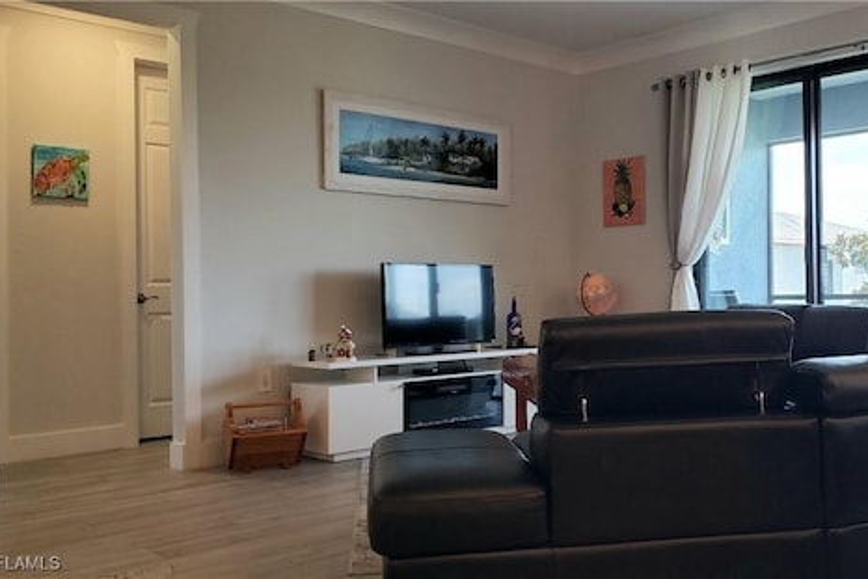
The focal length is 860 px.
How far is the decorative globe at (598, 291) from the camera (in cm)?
594.1
